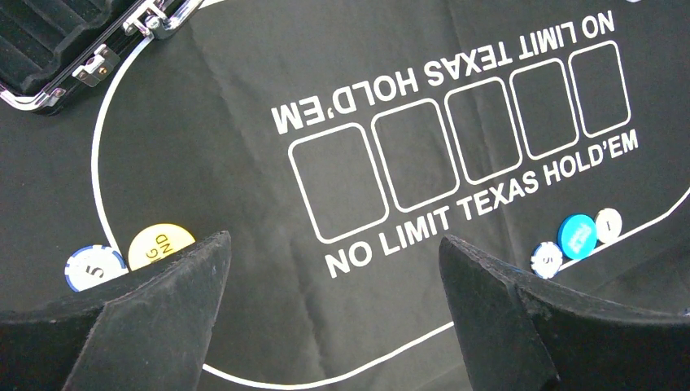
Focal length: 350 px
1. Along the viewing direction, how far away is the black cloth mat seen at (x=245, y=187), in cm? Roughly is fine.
29 centimeters
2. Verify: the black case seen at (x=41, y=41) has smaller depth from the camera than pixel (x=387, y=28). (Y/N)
Y
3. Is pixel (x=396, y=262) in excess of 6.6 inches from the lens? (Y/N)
Y
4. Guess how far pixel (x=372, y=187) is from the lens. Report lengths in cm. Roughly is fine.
32 centimeters
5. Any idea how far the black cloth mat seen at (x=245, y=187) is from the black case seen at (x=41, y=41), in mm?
166 millimeters
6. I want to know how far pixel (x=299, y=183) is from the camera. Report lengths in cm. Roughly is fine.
30 centimeters
